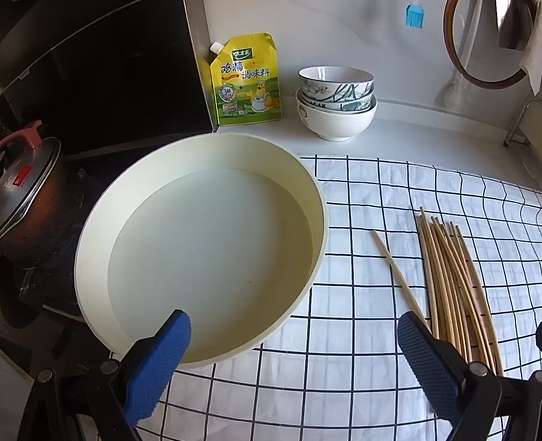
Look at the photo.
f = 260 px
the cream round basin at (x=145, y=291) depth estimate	269 mm.
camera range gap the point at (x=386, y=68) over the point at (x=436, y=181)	56 mm.
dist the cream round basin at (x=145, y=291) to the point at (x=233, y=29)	440 mm.
